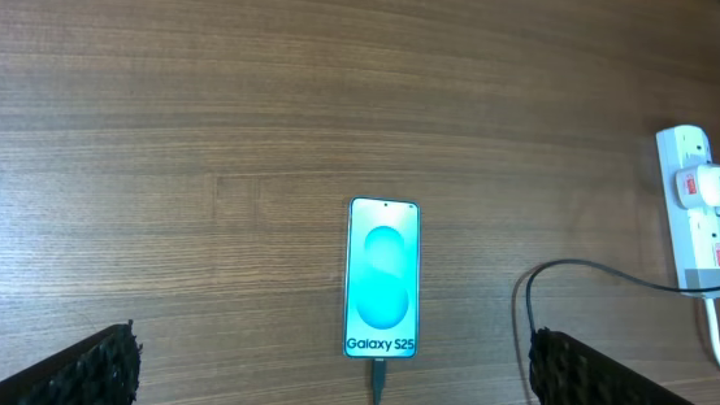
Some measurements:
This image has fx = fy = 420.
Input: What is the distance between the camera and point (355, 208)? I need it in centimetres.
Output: 40.0 centimetres
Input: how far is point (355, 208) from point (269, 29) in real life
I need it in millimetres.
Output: 198 millimetres
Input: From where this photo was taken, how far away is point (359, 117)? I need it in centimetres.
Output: 42.6 centimetres
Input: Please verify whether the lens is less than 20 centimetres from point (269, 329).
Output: no
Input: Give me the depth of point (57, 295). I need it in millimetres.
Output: 319 millimetres
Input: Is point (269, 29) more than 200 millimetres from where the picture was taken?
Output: yes
